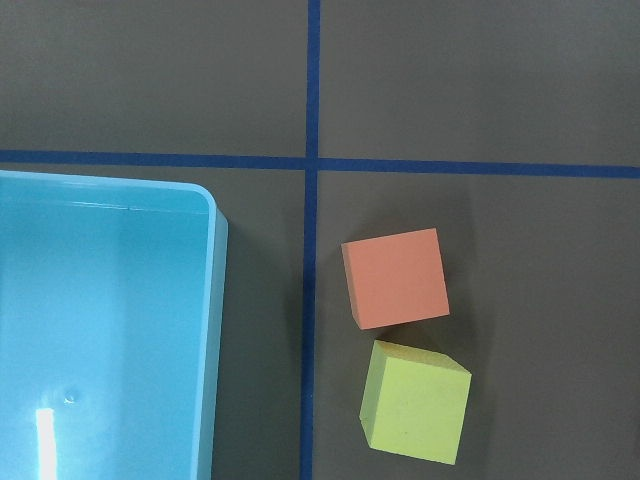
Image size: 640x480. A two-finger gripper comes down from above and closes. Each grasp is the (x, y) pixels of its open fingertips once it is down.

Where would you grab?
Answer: [[334, 284], [445, 267]]

